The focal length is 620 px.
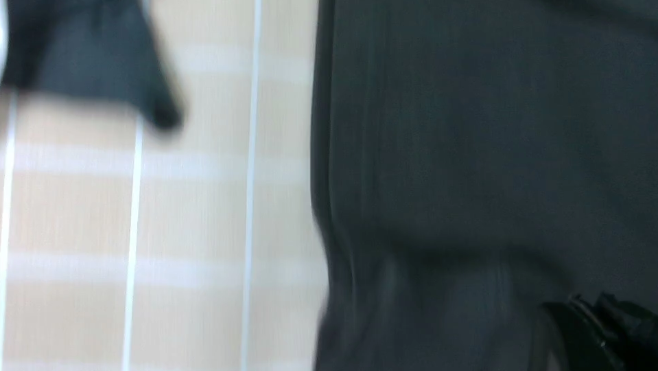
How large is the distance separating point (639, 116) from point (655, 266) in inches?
2.61

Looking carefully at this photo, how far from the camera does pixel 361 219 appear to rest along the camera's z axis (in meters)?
0.255

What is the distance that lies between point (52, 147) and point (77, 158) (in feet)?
0.034

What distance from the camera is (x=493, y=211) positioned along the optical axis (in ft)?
0.853

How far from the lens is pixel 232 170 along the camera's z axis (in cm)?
25.7

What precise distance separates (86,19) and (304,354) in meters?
0.159

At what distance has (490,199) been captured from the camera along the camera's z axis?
259 millimetres

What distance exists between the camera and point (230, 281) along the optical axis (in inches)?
10.08

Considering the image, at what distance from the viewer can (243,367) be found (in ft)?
0.840

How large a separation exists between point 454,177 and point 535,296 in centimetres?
6.2

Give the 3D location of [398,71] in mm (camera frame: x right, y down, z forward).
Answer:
(30, -49, 263)

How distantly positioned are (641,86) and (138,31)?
0.700ft

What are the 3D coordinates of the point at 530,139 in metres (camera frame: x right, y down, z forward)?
(0.087, -0.020, 0.264)

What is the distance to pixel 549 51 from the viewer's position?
0.881 feet

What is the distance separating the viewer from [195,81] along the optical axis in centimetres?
25.6

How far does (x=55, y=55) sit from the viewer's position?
0.242 meters

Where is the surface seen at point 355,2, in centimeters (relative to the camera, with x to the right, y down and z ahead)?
(1.1, -7.7, 26.2)

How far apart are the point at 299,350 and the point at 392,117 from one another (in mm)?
105
